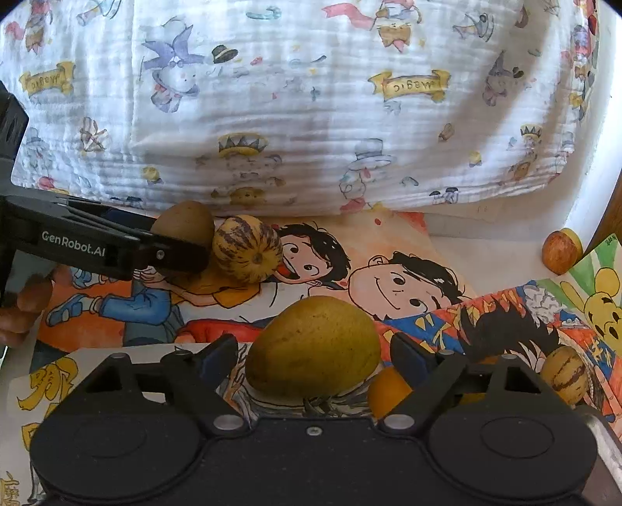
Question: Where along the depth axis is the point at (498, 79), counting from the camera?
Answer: 20.7 centimeters from the camera.

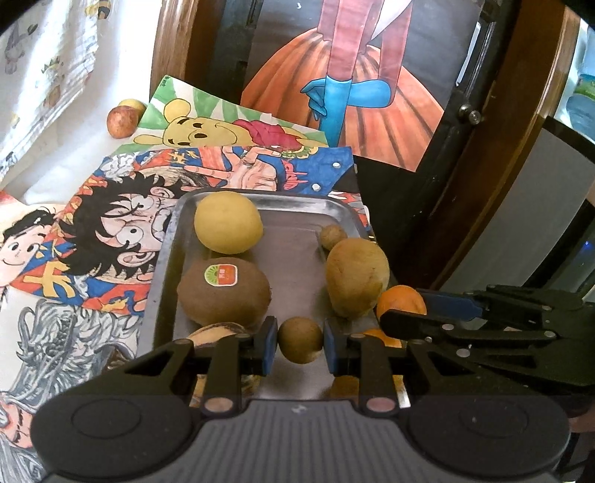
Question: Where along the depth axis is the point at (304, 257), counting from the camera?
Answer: 26.9 centimeters from the camera.

